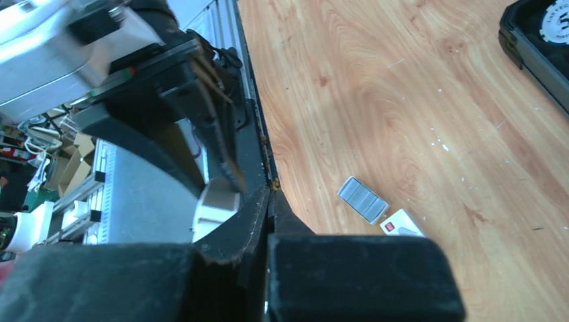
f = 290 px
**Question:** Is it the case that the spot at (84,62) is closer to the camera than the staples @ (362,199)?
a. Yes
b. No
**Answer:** a.

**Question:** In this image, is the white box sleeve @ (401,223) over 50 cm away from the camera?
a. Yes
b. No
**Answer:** b.

